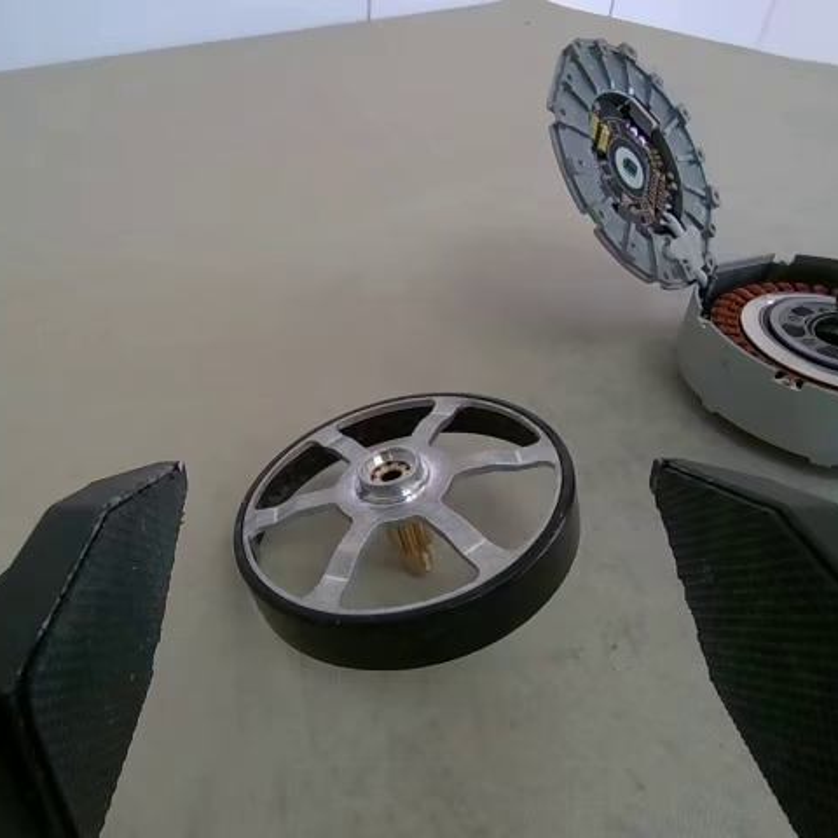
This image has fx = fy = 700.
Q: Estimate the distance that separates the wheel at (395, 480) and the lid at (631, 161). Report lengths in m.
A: 0.148 meters
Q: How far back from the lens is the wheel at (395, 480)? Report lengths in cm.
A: 16.6 centimeters
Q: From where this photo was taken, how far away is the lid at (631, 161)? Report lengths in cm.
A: 23.2 centimeters
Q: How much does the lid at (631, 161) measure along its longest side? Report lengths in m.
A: 0.086 meters
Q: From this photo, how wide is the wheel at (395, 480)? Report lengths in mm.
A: 76 millimeters
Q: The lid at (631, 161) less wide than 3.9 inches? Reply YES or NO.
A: YES
